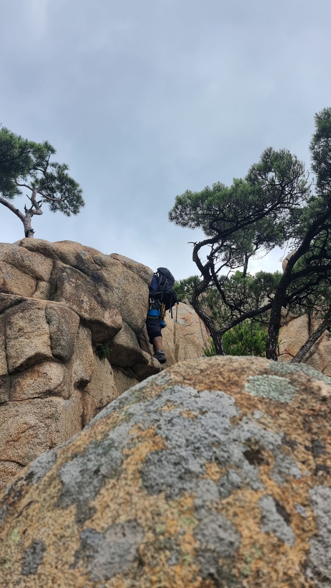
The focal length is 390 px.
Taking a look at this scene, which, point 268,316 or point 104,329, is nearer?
point 104,329

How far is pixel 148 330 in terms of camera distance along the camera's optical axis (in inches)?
434

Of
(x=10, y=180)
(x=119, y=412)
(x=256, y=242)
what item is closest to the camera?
(x=119, y=412)

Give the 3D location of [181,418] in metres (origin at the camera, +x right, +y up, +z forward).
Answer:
(0.10, -0.73, 2.29)

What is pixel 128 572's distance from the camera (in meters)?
1.65

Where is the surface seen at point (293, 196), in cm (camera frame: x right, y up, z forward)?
(411, 313, 1242)

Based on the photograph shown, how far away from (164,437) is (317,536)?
34.1 inches

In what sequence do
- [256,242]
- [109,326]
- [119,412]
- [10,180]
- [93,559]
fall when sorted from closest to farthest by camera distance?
[93,559] < [119,412] < [109,326] < [256,242] < [10,180]

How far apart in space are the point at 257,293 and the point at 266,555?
11825 millimetres

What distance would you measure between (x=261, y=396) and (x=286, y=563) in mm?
950

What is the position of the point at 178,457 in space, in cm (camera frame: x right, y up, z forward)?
(7, -87, 205)

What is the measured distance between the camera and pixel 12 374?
649 cm

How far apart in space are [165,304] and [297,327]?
8276 millimetres

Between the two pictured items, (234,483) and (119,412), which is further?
(119,412)

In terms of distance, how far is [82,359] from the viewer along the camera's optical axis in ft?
25.8

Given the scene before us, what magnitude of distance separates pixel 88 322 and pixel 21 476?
19.9ft

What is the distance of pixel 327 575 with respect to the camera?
170cm

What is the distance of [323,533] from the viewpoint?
1.80 metres

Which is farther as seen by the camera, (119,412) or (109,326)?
(109,326)

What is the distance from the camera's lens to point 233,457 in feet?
6.64

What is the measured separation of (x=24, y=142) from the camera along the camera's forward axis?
2189cm

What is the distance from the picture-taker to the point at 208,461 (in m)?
2.01

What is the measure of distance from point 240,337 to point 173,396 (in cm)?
1200
